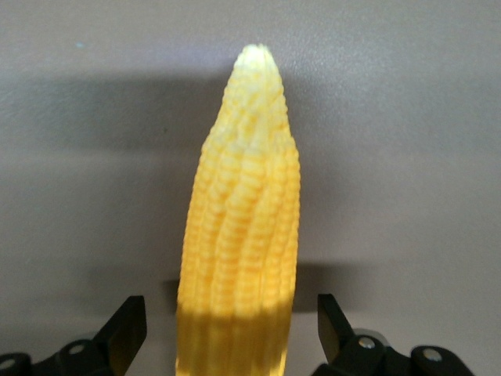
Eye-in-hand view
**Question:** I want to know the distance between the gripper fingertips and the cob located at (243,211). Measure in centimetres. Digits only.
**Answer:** 7.6

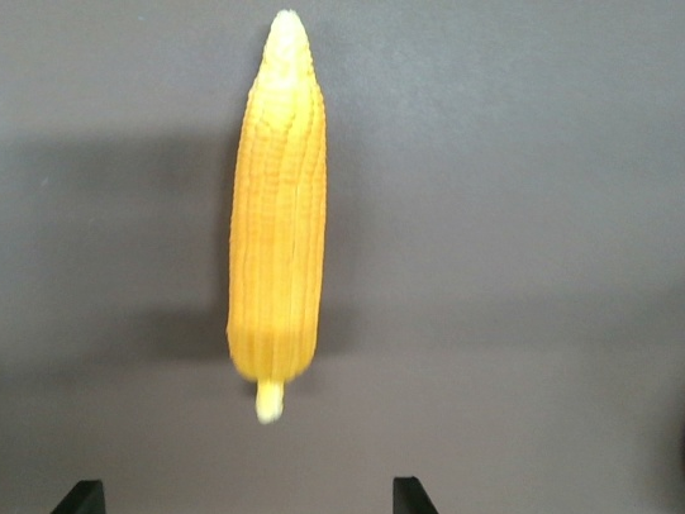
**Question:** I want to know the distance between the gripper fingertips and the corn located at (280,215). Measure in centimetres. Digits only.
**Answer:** 12.4

